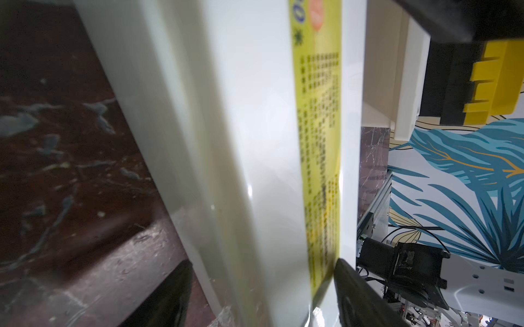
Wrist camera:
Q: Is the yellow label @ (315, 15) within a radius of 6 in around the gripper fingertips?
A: yes
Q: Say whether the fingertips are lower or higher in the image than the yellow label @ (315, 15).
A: lower
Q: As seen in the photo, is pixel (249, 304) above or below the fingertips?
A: below
